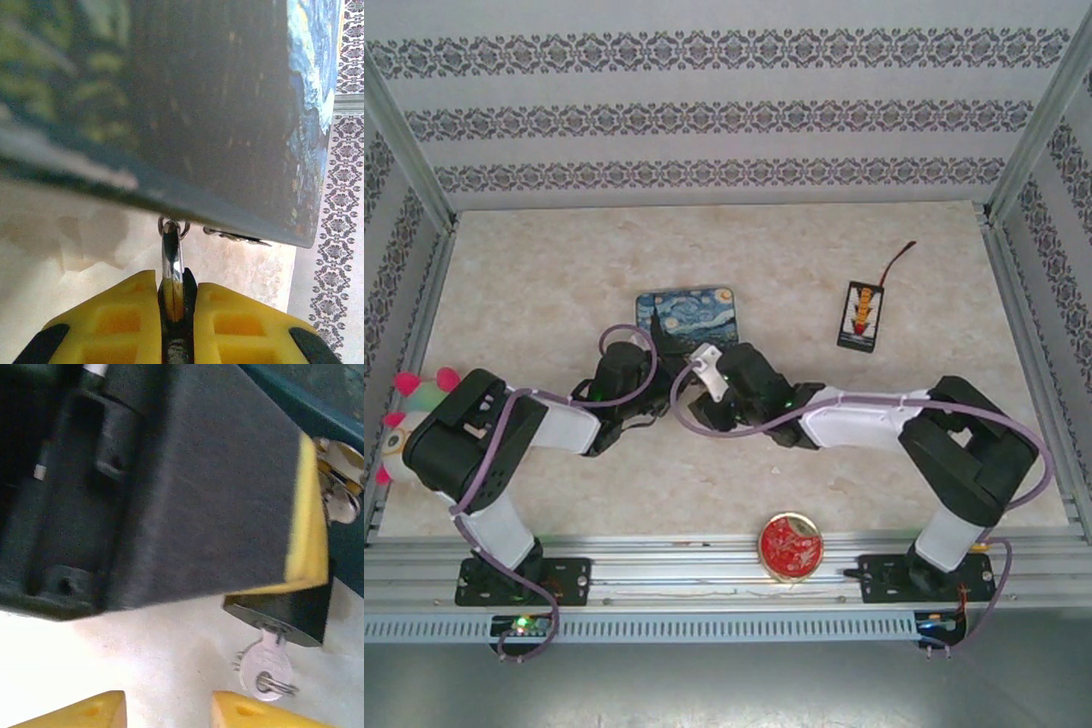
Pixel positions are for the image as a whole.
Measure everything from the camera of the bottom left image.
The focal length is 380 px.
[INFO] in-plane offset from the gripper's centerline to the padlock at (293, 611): 0.036 m to the right, then 0.013 m up.
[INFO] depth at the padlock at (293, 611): 0.111 m.
